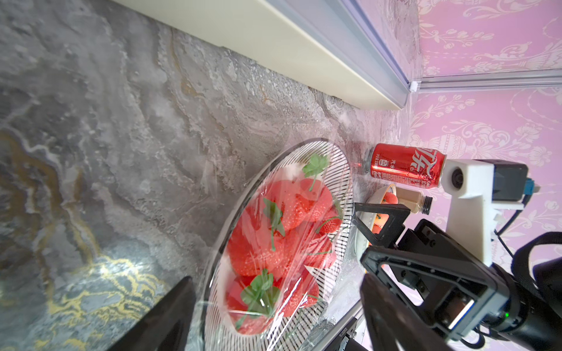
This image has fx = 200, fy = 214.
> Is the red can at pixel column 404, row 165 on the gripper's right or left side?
right
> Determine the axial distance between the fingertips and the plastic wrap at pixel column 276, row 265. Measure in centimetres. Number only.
3.5
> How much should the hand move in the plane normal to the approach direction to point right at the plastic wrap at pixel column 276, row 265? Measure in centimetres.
0.2 left and 3.1 down
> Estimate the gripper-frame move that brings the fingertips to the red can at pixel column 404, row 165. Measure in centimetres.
22.0 right, 5.6 down and 24.9 forward
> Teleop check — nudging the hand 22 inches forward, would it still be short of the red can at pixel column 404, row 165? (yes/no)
no
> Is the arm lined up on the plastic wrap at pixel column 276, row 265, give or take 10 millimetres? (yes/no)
no
